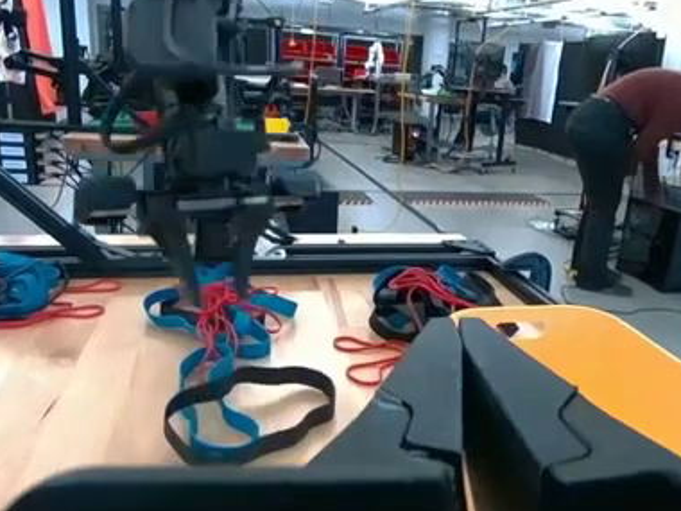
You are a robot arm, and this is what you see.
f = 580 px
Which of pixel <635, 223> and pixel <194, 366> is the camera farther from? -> It would be pixel <635, 223>.
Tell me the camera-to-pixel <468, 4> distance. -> The depth is 5.06 metres.
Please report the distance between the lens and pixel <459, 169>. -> Its depth is about 5.58 metres.
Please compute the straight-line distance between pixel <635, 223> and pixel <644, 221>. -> approx 0.06 metres
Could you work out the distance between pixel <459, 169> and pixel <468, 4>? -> Roughly 1.48 metres.
